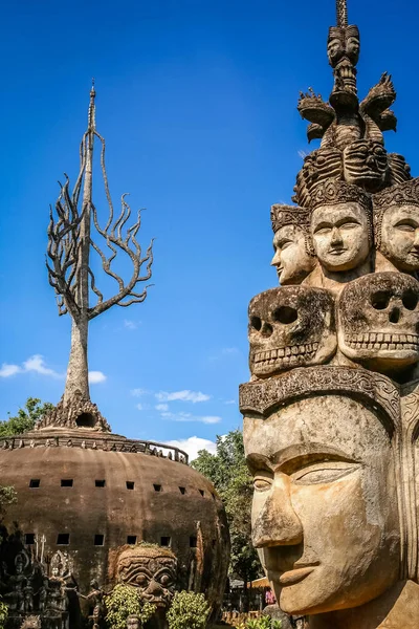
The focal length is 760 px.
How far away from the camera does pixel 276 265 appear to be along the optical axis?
5871 millimetres

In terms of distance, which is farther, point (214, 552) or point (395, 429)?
point (214, 552)

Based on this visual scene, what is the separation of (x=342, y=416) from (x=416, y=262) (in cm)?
132

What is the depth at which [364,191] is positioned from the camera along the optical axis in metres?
5.41

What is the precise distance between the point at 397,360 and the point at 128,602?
62.5ft

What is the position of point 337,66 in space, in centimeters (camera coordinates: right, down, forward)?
(108, -208, 638)

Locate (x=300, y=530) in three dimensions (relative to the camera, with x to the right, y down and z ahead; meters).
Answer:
(0.53, 1.27, 4.46)

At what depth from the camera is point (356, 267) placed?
529 centimetres

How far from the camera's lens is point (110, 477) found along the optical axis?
24.2 meters

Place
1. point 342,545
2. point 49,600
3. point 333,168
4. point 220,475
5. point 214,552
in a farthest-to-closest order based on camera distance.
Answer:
point 220,475 → point 214,552 → point 49,600 → point 333,168 → point 342,545

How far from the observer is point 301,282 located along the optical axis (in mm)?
5605

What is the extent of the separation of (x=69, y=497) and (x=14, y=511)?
1.69 m

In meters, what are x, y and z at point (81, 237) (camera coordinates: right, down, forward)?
(-5.60, -3.36, 33.06)

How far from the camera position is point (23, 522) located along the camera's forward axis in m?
22.7

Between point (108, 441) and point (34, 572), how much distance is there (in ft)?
18.3

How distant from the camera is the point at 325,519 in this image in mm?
4414

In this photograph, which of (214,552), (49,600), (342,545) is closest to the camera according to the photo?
(342,545)

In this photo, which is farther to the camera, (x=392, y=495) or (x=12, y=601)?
(x=12, y=601)

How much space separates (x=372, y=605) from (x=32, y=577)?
18990 mm

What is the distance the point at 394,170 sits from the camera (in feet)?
19.3

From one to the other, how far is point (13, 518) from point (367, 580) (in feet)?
66.2

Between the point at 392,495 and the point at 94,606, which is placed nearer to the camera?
the point at 392,495

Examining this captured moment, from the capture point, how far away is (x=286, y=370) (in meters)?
4.94
